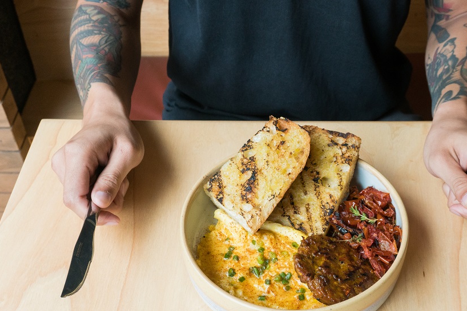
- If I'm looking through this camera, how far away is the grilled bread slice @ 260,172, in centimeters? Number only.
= 76.7
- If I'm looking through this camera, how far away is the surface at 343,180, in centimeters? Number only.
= 77.2
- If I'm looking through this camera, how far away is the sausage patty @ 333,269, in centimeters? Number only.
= 68.7
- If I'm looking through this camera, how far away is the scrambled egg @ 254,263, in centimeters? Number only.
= 71.4
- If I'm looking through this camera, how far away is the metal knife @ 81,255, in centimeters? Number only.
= 71.0
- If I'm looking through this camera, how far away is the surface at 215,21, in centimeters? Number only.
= 101.9
